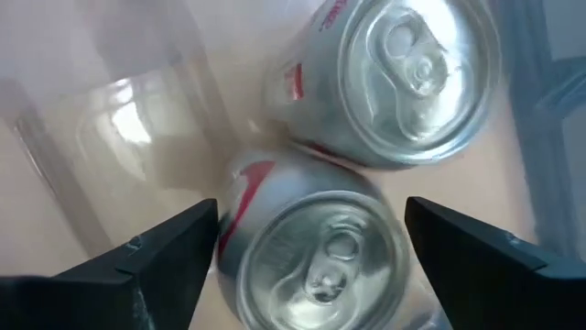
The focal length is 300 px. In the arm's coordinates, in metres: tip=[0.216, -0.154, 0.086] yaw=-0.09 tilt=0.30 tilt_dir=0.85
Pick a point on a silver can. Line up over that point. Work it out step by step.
Silver can: at (315, 252)
Spot straight below the gripper: (320, 215)
Gap right in the picture ≈ -0.005 m
Gap up in the picture ≈ -0.008 m
Picture right, in the arm's axes = (cos(yaw), sin(yaw)) = (cos(-0.09), sin(-0.09)) = (0.996, -0.090)
Picture up, in the arm's axes = (-sin(yaw), cos(yaw)) = (0.090, 0.996)
Move = gap right × picture right + gap up × picture up = -0.005 × (0.996, -0.090) + (-0.008) × (0.090, 0.996) = (-0.006, -0.008) m
New position = tip + move = (0.216, -0.154) + (-0.006, -0.008) = (0.210, -0.162) m
Length of the move = √((-0.006)² + (-0.008)²) = 0.010 m
Lined up to begin with (within 0.02 m)? 0.010 < 0.02, so yes
